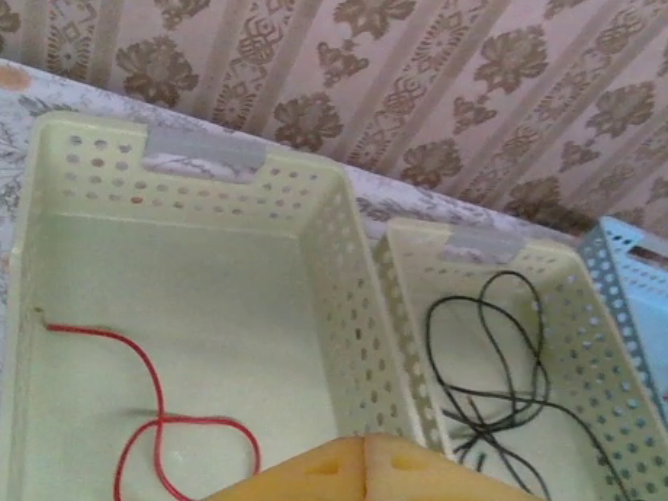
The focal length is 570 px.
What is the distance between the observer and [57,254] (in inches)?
14.83

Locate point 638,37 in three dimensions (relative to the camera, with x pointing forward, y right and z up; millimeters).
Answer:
(489, 269, 189)

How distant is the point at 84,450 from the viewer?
31.7 centimetres

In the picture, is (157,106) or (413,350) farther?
(157,106)

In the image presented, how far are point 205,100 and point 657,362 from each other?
54.0cm

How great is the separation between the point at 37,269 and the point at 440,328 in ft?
1.024

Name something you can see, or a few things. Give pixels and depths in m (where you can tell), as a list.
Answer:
- black cable (445, 373)
- blue basket (633, 302)
- pale yellow basket (336, 257): 0.420 m
- red cable (157, 388)

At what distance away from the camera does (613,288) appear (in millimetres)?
517

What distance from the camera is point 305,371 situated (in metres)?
0.406

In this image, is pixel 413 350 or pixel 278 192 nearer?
pixel 413 350

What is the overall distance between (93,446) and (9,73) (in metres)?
0.307

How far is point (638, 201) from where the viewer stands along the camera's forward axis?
2.178 ft

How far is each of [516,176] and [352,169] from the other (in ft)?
0.621

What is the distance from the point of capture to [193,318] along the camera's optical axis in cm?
39.3

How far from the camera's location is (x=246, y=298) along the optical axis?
0.420m

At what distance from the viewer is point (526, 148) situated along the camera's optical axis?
58.8cm

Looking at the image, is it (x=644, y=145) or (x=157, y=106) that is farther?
(x=644, y=145)

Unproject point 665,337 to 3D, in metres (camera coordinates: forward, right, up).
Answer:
(0.632, 0.382, -0.100)
